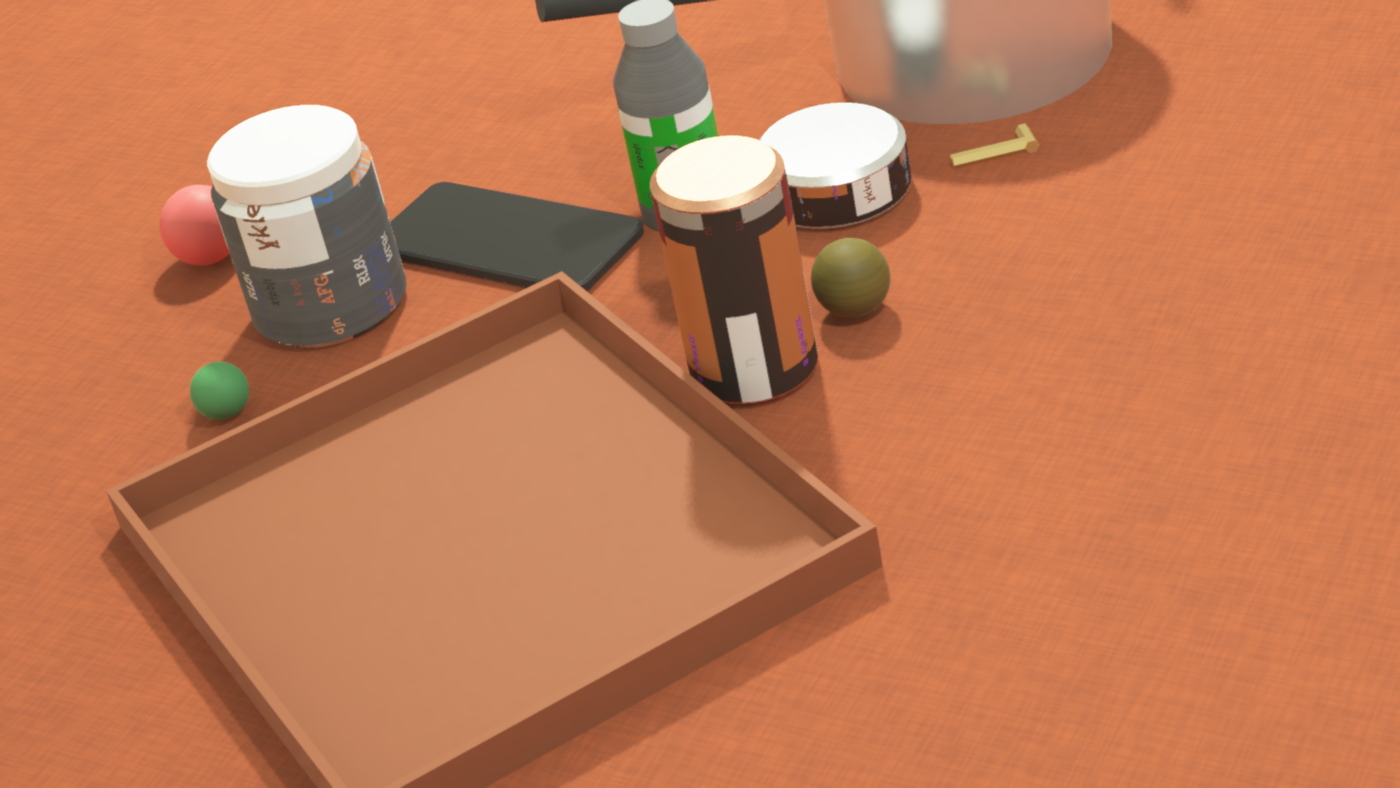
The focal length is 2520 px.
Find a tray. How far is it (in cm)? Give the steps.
Position in the image: (486, 544)
Endpoints: (232, 674), (722, 402)
Span in the image = √((722 − 232)² + (674 − 402)²) = 560 px
Physical span ≈ 26.9 cm
Depth = focal length × physical span ÷ span in the image = 2520 × 26.9 ÷ 560 = 121.0 cm
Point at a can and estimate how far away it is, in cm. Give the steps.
Position in the image: (735, 268)
Endpoints: (710, 138), (757, 403)
Span in the image = √((757 − 710)² + (403 − 138)²) = 269 px
Physical span ≈ 13.3 cm
Depth = focal length × physical span ÷ span in the image = 2520 × 13.3 ÷ 269 = 124.6 cm
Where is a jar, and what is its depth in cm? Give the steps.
Position in the image: (306, 226)
Endpoints: (269, 112), (345, 340)
Span in the image = √((345 − 269)² + (340 − 112)²) = 240 px
Physical span ≈ 13.0 cm
Depth = focal length × physical span ÷ span in the image = 2520 × 13.0 ÷ 240 = 136.5 cm
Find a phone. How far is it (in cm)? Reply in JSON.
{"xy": [511, 236], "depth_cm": 141.3}
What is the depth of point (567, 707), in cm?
107.6
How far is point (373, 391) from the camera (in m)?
1.31
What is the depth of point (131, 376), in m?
1.38
